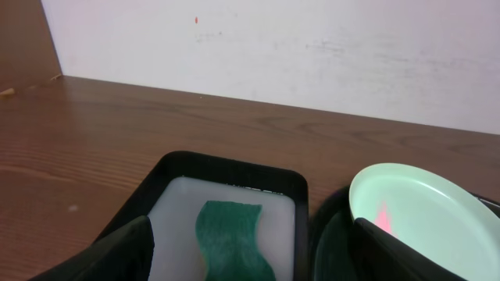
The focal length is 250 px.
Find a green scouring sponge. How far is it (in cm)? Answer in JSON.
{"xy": [228, 218], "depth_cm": 26.5}
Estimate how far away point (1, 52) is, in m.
0.500
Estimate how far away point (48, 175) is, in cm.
33.9
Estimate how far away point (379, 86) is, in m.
0.562
